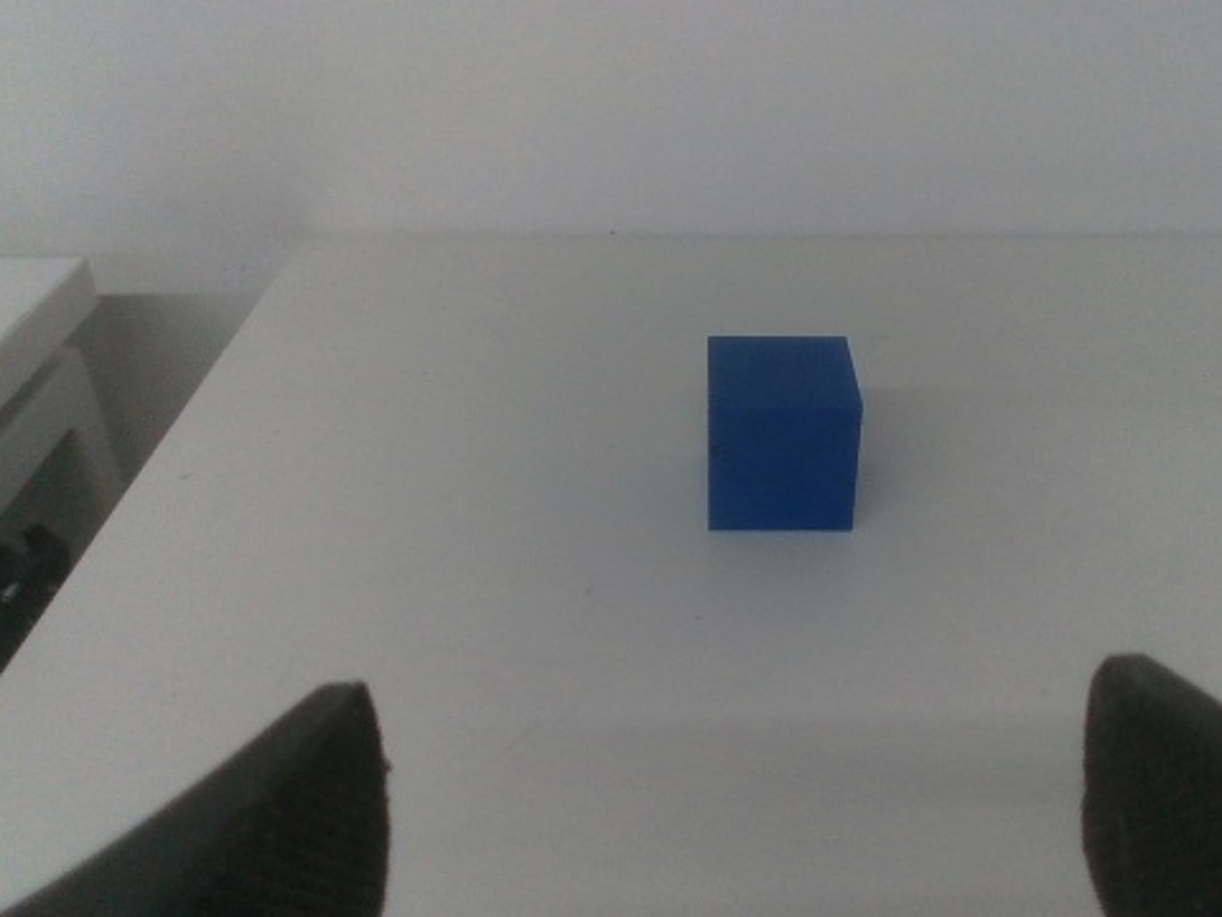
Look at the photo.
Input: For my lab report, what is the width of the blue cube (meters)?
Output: 0.049 m
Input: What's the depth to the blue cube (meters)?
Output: 0.372 m
